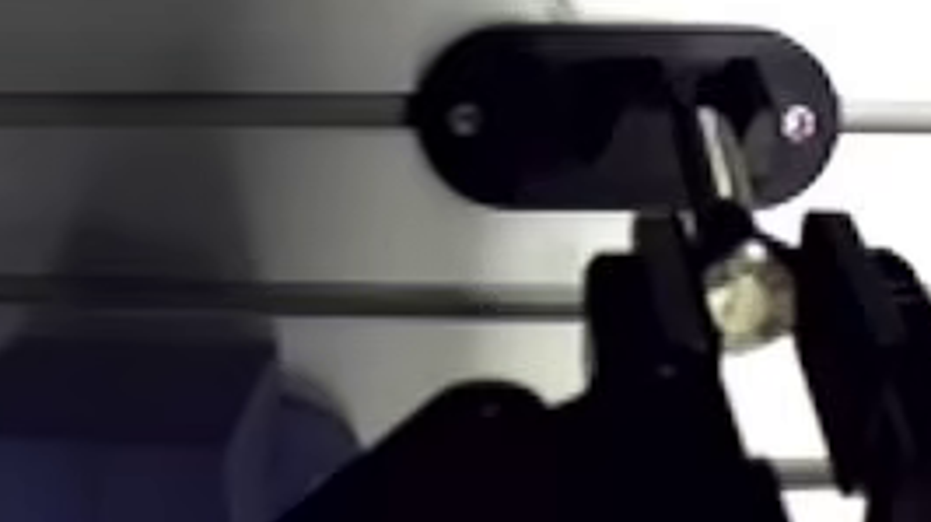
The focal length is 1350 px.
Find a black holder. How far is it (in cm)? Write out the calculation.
Position in the image: (558, 120)
Edges: (404, 119), (841, 119)
Apparent size = 841 − 404 = 437 px
True size ≈ 10.7 cm
Distance from the camera = focal length × true size ÷ apparent size = 1350 × 10.7 ÷ 437 = 33.1 cm
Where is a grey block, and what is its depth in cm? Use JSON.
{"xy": [96, 467], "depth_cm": 28.0}
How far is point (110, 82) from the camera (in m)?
0.334
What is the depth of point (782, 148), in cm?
32.3
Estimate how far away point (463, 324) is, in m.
0.346
